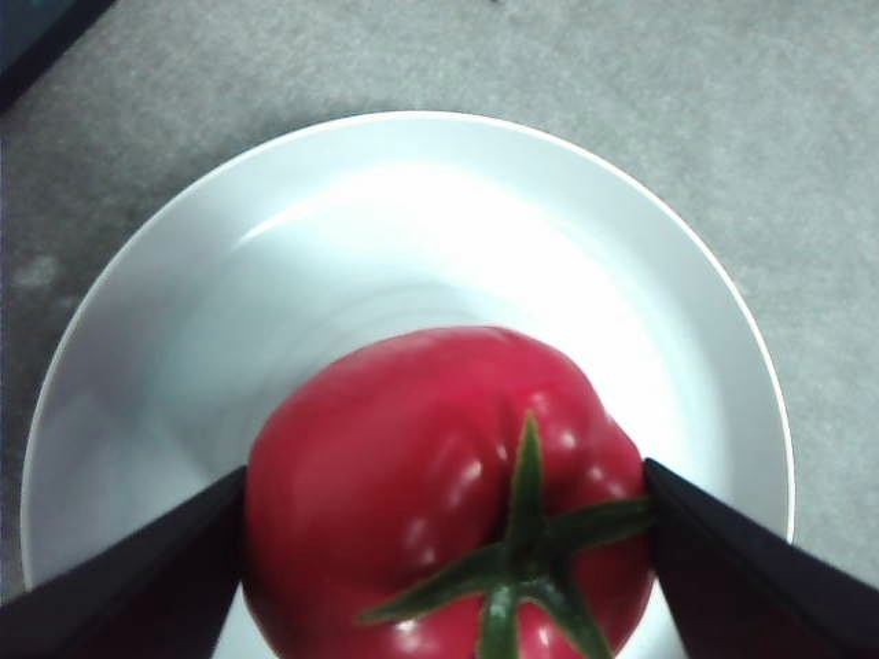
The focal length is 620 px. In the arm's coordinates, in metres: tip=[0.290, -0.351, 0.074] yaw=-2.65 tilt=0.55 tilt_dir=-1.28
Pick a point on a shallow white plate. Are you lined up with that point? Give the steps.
Shallow white plate: pixel (352, 232)
Going straight down, the gripper lands at: (454, 480)
Gap right in the image ≈ -0.022 m
Gap up in the image ≈ 0.064 m
Image right, in the arm's axes = (cos(yaw), sin(yaw)) = (cos(-2.65), sin(-2.65)) = (-0.882, -0.472)
Image up, in the arm's axes = (-sin(yaw), cos(yaw)) = (0.472, -0.882)
Move = gap right * image right + gap up * image up = -0.022 * (-0.882, -0.472) + 0.064 * (0.472, -0.882) = (0.050, -0.046) m
Goal = tip + move = (0.290, -0.351) + (0.050, -0.046) = (0.340, -0.397) m
Length of the move = sqrt(0.050^2 + (-0.046)^2) = 0.068 m
Lined up (within 0.02 m)? 0.068 >= 0.02, so no
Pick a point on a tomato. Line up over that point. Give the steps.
Tomato: pixel (386, 467)
Going straight down, the gripper lands at: (454, 480)
Gap right in the image ≈ -0.014 m
Gap up in the image ≈ 0.004 m
Image right, in the arm's axes = (cos(yaw), sin(yaw)) = (cos(-2.65), sin(-2.65)) = (-0.882, -0.472)
Image up, in the arm's axes = (-sin(yaw), cos(yaw)) = (0.472, -0.882)
Move = gap right * image right + gap up * image up = -0.014 * (-0.882, -0.472) + 0.004 * (0.472, -0.882) = (0.014, 0.003) m
Goal = tip + move = (0.290, -0.351) + (0.014, 0.003) = (0.304, -0.348) m
Length of the move = sqrt(0.014^2 + 0.003^2) = 0.014 m
Lined up before moving (within 0.02 m)? 0.014 < 0.02, so yes
